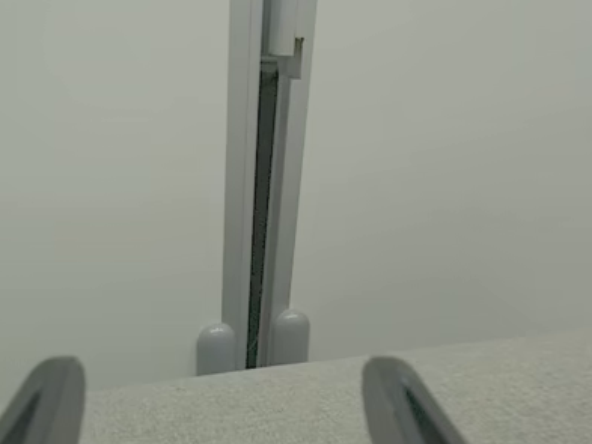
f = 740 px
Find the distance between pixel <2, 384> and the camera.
Roughly 64.5 centimetres
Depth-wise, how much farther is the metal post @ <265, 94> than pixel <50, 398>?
Roughly 60.9 centimetres
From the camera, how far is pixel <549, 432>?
Roughly 32.9 centimetres
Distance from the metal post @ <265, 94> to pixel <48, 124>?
Roughly 20.0 centimetres
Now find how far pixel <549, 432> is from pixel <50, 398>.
Roughly 29.2 centimetres
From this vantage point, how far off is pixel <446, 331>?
Roughly 84.2 centimetres
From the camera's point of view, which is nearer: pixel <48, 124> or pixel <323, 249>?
Pixel <48, 124>
